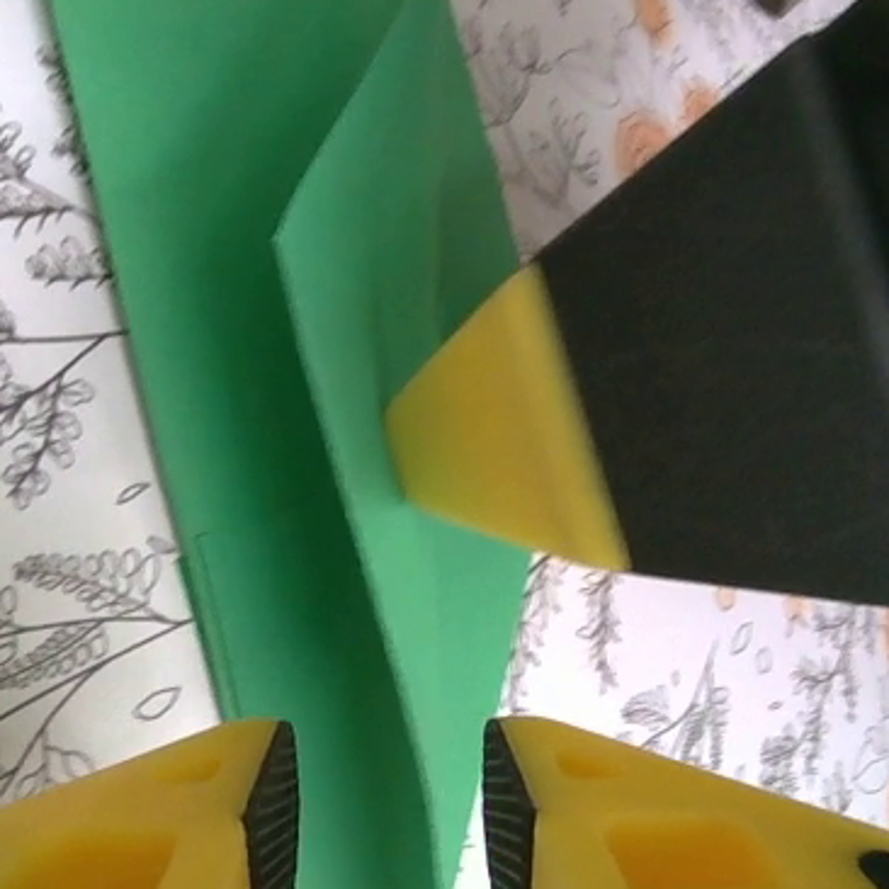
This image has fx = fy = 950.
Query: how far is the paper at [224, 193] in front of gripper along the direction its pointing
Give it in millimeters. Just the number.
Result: 73
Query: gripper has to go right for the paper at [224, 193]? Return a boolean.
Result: False
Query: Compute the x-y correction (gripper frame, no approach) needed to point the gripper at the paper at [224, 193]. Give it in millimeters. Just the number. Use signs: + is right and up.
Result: -24, 39
